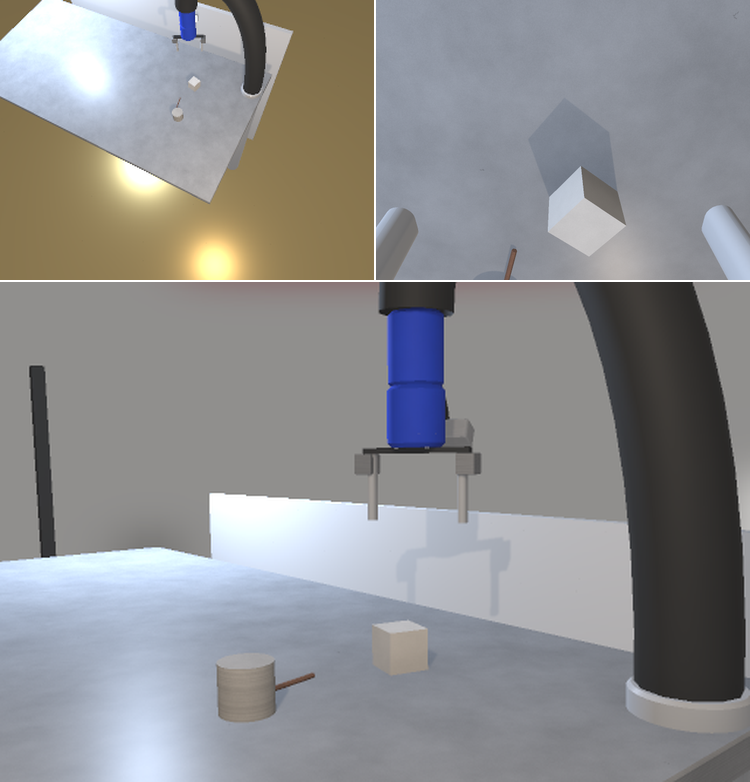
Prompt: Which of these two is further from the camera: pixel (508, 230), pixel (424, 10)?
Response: pixel (508, 230)

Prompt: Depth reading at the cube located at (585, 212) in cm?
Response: 22 cm

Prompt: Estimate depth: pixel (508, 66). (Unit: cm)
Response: 21 cm

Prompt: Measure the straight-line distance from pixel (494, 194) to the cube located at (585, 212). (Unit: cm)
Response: 8 cm

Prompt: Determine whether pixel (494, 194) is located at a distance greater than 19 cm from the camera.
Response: yep

